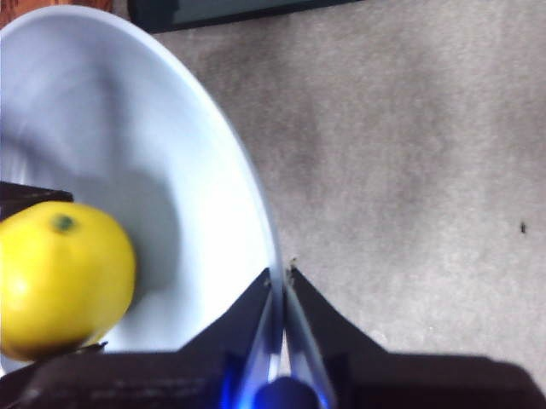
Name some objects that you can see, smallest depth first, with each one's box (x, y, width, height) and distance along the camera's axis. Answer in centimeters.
- yellow lemon: [0, 201, 136, 159], 15.5 cm
- black plastic object: [0, 181, 73, 40], 16.7 cm

